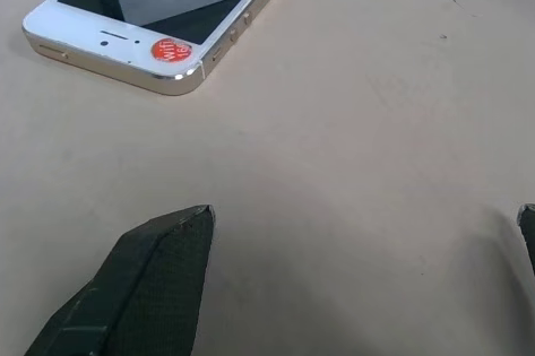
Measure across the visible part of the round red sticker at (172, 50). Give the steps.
Actual span ~ 1.1 cm
Opposite edges: (150, 50), (191, 50)
Span in pixels = 191 - 150 = 41 px
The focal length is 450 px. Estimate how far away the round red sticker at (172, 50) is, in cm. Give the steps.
Depth = focal length * actual span / span in pixels = 450 * 1.1 / 41 = 12.1 cm
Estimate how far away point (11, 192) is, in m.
0.11
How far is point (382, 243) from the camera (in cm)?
10.7
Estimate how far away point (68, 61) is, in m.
0.13
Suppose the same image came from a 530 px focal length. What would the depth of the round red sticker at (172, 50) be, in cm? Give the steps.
Depth = focal length * actual span / span in pixels = 530 * 1.1 / 41 = 14.2 cm
